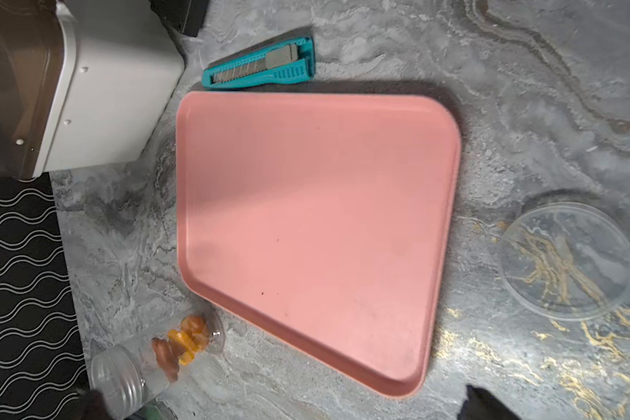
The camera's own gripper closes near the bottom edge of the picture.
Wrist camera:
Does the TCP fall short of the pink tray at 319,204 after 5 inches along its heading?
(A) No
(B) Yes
B
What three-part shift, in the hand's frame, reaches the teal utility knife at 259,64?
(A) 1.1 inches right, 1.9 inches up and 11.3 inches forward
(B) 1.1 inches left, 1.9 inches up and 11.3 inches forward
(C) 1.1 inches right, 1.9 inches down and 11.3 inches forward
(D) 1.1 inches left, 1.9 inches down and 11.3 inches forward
B
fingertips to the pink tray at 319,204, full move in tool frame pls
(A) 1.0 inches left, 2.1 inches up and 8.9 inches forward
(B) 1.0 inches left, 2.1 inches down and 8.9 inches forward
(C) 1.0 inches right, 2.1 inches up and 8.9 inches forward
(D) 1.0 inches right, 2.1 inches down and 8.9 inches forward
D
